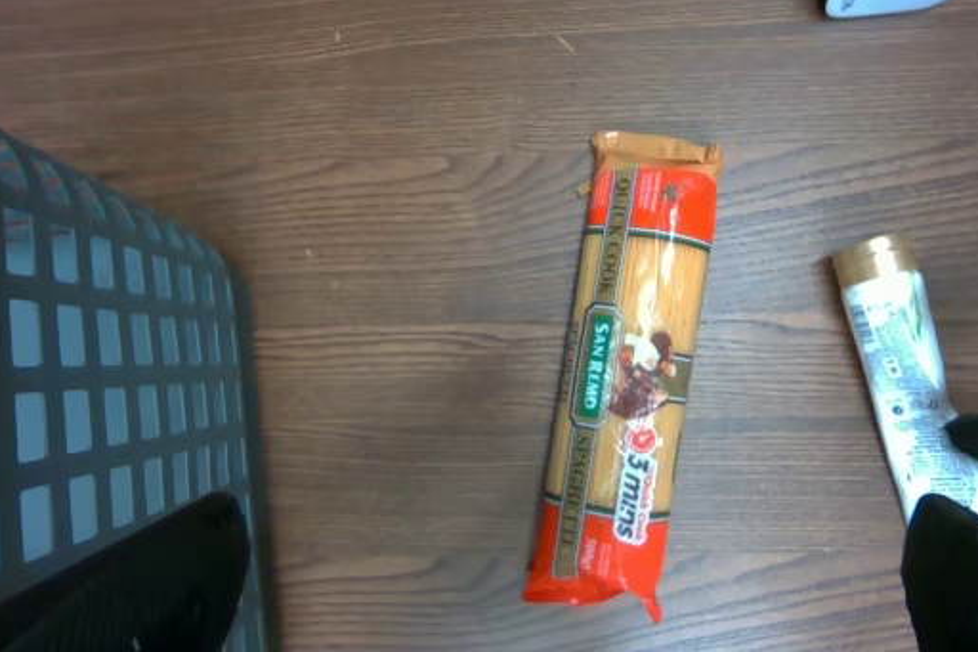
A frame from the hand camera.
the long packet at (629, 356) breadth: 8cm
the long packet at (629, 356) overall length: 31cm
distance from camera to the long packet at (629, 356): 40cm
